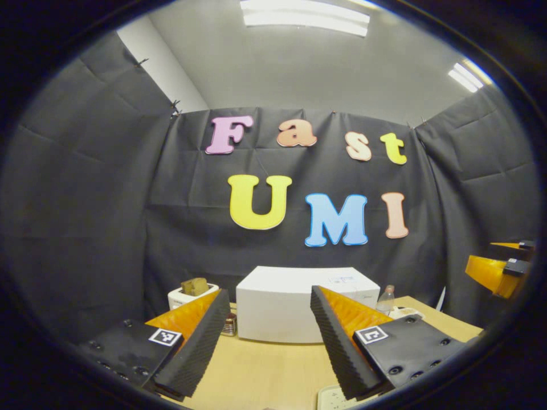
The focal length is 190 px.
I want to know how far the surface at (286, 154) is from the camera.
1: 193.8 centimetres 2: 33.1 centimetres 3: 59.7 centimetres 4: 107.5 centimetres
4
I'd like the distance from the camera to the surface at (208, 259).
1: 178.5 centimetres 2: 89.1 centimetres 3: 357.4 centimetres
2
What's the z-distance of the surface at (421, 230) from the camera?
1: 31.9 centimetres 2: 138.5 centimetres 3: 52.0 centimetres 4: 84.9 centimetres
4
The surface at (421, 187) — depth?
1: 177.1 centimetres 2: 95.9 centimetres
2
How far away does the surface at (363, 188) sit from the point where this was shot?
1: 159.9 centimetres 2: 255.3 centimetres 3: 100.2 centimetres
3
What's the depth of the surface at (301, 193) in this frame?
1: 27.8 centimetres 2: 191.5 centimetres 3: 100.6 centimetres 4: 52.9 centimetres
3
